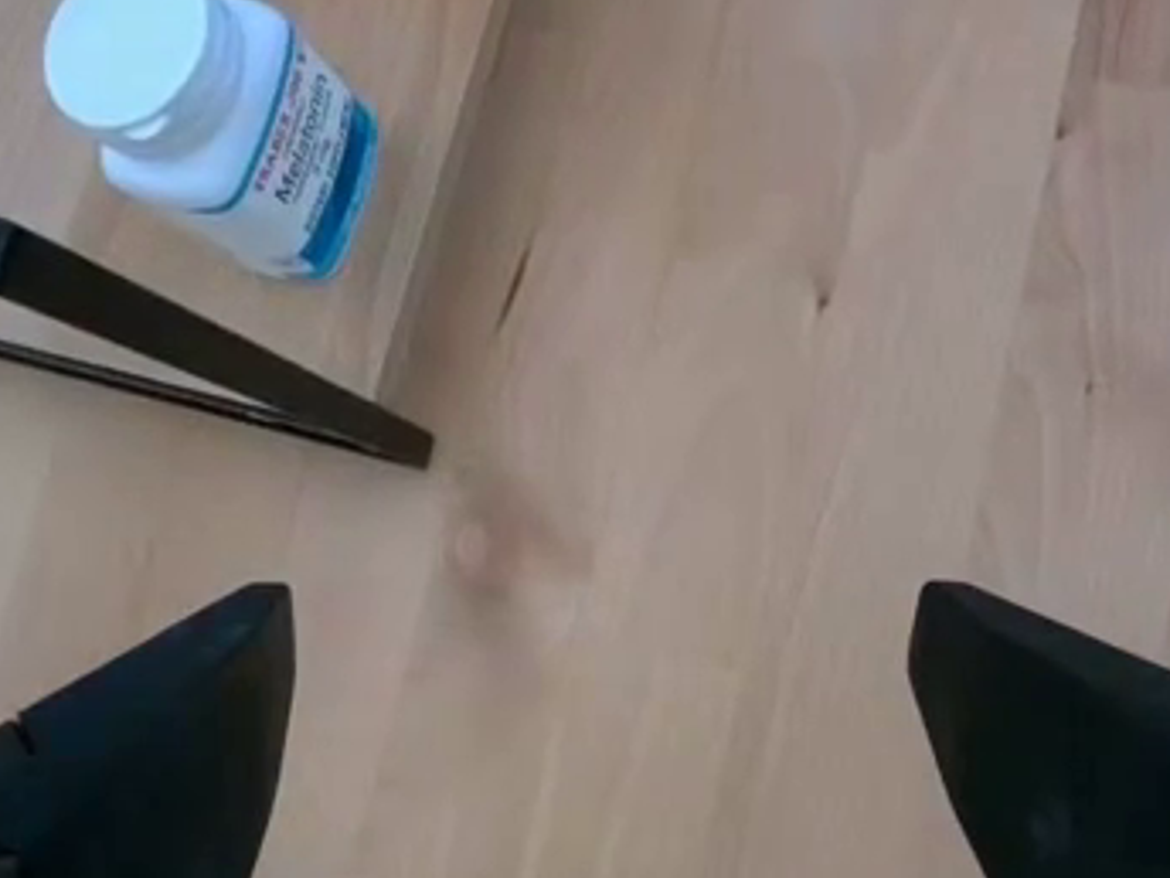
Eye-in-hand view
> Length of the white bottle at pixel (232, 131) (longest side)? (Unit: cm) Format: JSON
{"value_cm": 8.7}
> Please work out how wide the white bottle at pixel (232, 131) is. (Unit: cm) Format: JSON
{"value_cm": 5.0}
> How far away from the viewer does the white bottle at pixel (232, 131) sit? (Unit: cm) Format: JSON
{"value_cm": 23.8}
